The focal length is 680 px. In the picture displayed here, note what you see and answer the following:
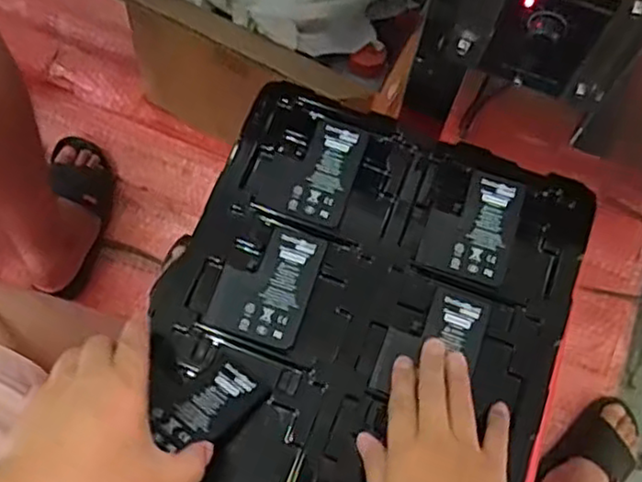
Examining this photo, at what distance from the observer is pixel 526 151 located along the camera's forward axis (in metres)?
1.070

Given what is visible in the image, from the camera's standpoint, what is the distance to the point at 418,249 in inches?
20.17

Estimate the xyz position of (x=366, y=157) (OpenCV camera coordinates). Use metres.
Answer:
(0.036, -0.066, 0.535)

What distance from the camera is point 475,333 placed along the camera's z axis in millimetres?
491

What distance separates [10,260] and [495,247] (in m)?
0.794

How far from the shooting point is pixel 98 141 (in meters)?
1.082

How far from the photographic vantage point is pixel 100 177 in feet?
3.447

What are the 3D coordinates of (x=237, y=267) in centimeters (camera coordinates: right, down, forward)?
(-6.2, 1.9, 50.3)

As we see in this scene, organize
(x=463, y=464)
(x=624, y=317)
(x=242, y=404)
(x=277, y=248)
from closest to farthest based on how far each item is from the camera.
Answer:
(x=463, y=464)
(x=242, y=404)
(x=277, y=248)
(x=624, y=317)

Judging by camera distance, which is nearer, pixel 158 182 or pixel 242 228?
pixel 242 228

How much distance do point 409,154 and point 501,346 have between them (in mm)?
163

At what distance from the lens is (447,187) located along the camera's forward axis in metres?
0.531

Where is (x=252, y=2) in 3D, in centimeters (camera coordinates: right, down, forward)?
(-8.1, -28.0, 79.6)

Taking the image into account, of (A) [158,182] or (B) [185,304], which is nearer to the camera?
(B) [185,304]

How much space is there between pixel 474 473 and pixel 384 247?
0.577 feet

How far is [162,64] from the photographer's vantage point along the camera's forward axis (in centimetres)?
92.6

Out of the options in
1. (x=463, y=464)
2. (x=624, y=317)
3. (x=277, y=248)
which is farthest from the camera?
(x=624, y=317)

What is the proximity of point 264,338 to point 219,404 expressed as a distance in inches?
2.39

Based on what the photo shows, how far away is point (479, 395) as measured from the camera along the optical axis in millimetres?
473

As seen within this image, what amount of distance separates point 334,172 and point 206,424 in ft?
0.702

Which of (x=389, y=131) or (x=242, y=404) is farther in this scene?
(x=389, y=131)

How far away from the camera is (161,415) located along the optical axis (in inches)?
17.02

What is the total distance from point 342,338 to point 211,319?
0.095 metres
